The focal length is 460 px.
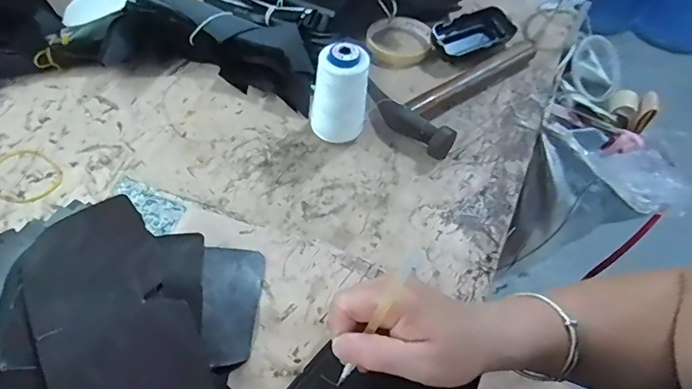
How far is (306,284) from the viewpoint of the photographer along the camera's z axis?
382 mm

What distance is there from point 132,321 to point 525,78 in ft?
1.667

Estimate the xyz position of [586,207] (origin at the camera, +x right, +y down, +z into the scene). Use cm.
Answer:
(29.3, 1.6, 62.0)

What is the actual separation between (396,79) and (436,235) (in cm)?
21.5

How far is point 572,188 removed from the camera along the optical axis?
59.4 cm

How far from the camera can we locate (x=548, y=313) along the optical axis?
350mm

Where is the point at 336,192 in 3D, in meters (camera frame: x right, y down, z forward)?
(-0.012, -0.003, 0.468)

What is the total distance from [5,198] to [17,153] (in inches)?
2.39

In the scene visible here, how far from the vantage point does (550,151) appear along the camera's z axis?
1.835ft

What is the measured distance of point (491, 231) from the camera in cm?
45.1

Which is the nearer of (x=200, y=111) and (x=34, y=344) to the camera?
(x=34, y=344)

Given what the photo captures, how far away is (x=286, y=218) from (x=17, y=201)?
27.8cm

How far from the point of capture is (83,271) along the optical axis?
0.303 m

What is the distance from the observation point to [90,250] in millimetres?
313

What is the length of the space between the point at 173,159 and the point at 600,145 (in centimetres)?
49.2

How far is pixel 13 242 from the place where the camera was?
1.117 feet

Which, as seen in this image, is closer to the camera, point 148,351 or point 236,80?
point 148,351

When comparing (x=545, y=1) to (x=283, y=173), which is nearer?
(x=283, y=173)

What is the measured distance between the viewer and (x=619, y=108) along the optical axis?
25.36 inches

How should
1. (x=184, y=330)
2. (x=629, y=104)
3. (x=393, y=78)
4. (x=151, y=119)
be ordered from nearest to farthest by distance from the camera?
1. (x=184, y=330)
2. (x=151, y=119)
3. (x=393, y=78)
4. (x=629, y=104)

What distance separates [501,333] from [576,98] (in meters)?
0.418

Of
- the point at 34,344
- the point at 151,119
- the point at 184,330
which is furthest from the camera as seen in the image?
the point at 151,119

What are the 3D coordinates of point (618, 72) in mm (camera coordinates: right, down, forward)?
(972, -446, 1826)
